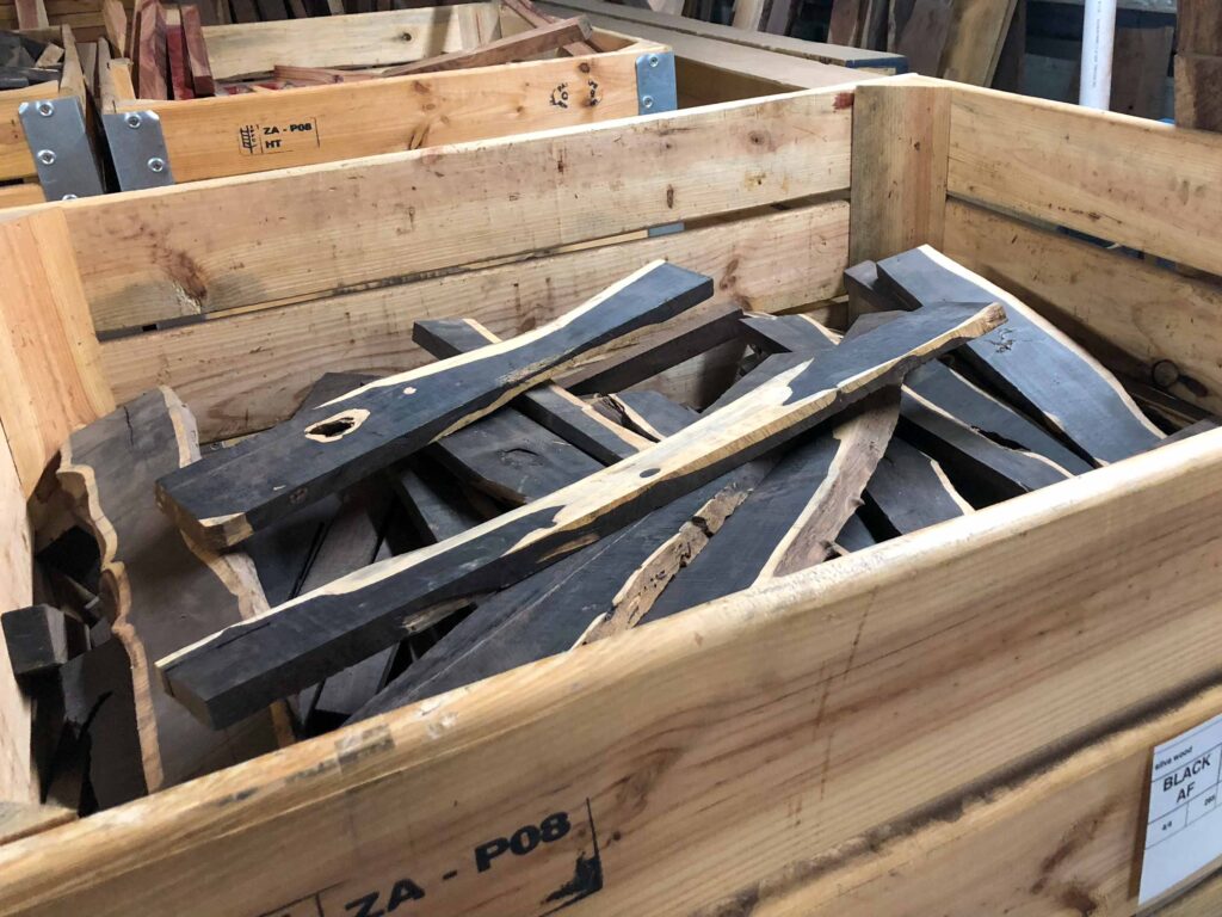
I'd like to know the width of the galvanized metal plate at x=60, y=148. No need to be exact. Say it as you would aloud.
eight centimetres
